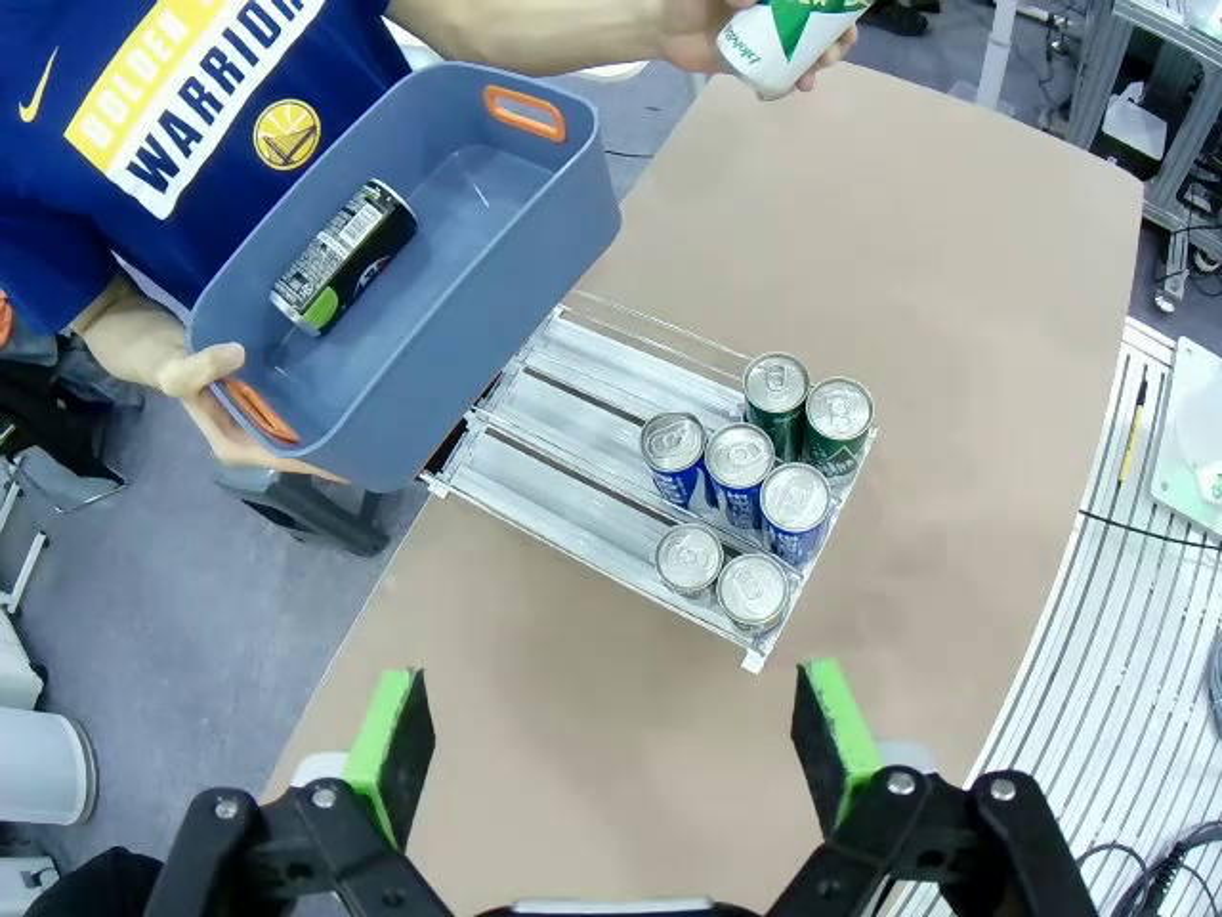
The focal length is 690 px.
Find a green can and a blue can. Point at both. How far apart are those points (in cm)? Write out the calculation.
Green can: at (774, 381), depth ≈ 51.5 cm
Blue can: at (795, 497), depth ≈ 48.2 cm
Offset across the image ≈ 8.8 cm
Depth offset = 51.5 - 48.2 = 3.3 cm
Straight-line distance = √(offset across the image² + depth offset²) = √(8.8² + 3.3²) = 9.4 cm
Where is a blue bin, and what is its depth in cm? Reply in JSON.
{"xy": [493, 157], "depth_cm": 49.0}
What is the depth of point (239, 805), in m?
0.089
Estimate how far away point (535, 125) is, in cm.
43.9
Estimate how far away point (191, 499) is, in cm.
189.8
